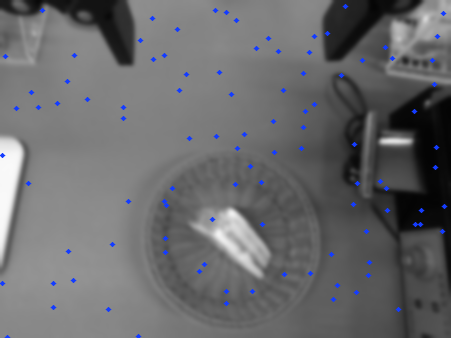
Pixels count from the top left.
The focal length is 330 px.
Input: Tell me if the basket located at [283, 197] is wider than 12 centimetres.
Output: yes
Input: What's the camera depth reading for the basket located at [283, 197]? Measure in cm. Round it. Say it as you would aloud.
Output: fifty-eight centimetres
